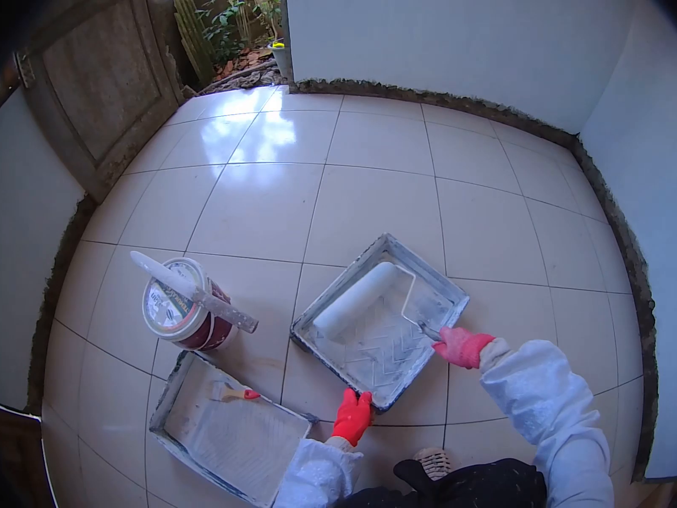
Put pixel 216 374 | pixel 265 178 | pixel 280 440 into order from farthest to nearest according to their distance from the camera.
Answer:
pixel 265 178, pixel 216 374, pixel 280 440

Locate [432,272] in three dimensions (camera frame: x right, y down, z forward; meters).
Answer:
(0.239, 0.046, 0.635)

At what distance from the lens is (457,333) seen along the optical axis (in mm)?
428

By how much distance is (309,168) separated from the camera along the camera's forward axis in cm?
89.1

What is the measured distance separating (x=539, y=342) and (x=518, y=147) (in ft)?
3.92

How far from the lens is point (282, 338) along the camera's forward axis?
0.60m

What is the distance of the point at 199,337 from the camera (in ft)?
1.54

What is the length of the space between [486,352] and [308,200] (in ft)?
2.17

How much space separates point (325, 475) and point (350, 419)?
0.12 m

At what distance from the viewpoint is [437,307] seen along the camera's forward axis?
0.64 metres

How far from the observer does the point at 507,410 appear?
304 mm

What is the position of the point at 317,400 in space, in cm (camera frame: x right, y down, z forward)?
(-5.4, 34.0, 54.0)

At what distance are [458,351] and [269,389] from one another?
17.03 inches

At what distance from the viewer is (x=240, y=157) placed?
8.581 feet

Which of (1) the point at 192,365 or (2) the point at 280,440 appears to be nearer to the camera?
(2) the point at 280,440

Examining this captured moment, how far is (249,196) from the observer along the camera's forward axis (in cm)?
83.6

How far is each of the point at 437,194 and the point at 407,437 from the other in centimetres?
74.5

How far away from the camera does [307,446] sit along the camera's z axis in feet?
1.14

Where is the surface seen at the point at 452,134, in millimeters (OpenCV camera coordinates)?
(515, -557, 1028)

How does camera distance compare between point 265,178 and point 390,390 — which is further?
point 265,178

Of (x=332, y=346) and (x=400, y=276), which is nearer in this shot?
(x=332, y=346)

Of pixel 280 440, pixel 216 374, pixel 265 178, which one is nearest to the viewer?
pixel 280 440

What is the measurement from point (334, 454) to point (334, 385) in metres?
0.24
